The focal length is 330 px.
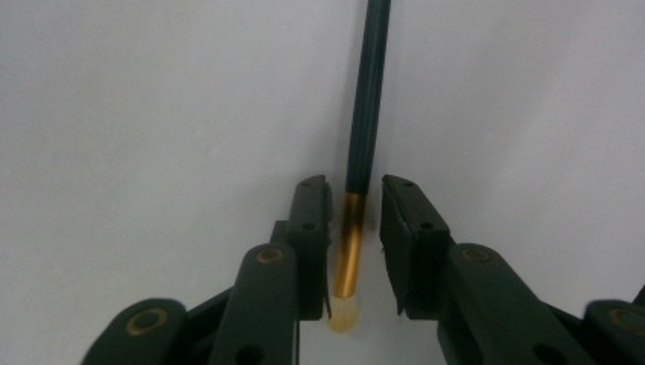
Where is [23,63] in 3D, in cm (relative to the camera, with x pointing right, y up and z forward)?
(-9.1, 3.6, 10.0)

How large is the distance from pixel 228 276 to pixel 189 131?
0.168 ft

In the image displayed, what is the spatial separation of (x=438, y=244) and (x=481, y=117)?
63 millimetres

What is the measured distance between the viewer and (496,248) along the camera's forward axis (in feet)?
0.395

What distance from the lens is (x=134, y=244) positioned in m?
0.111

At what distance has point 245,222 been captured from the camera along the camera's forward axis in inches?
4.43

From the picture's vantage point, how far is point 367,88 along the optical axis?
10.3cm

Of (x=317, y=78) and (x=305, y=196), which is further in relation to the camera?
(x=317, y=78)

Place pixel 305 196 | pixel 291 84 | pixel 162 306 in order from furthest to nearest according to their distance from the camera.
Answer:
1. pixel 291 84
2. pixel 305 196
3. pixel 162 306

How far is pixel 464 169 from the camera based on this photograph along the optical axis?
11.5cm

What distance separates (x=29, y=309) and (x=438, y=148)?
15.1cm

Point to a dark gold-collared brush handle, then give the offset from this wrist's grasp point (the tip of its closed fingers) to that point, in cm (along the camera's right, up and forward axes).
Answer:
(365, 114), offset (0.3, 2.8, -0.8)

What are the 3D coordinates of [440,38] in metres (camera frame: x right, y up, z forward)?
(0.039, 0.047, 0.107)

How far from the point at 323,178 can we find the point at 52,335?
0.109 metres

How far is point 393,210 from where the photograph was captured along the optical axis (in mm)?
82

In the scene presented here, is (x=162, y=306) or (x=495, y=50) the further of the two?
(x=495, y=50)

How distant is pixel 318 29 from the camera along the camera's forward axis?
10.4 cm

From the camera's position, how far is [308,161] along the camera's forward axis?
0.363ft
